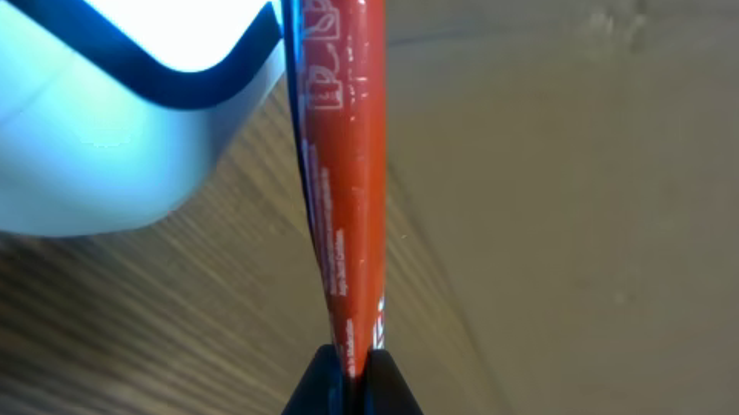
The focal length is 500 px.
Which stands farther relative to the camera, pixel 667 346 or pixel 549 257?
pixel 667 346

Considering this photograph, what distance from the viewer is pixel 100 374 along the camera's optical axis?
13.6 centimetres

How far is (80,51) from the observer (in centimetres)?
6.1

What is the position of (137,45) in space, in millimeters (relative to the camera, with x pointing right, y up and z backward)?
(-32, 22, -66)

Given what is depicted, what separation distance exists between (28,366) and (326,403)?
0.092 meters

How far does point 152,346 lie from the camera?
15.0 cm

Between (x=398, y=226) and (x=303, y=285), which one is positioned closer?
(x=303, y=285)

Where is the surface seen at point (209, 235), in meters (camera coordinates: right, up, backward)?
(-0.053, -0.009, -0.164)

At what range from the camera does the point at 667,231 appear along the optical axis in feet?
0.795

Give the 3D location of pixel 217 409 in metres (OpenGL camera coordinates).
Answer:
(-0.053, -0.070, -0.174)

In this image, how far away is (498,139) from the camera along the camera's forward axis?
0.237 m

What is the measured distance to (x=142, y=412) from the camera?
0.486 feet

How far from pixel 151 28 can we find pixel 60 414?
111mm

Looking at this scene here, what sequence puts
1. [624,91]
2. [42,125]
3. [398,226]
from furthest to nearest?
[398,226] → [624,91] → [42,125]

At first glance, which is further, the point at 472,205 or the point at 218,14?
the point at 472,205

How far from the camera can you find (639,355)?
0.349 meters

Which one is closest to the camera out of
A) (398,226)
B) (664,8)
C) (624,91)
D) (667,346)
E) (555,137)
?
(664,8)

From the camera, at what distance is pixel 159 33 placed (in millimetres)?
68

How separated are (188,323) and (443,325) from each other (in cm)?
21.5

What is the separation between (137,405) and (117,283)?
0.038 meters

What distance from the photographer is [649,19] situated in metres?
0.165

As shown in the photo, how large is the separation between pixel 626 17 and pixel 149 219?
0.536 ft

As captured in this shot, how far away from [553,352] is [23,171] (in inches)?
15.76
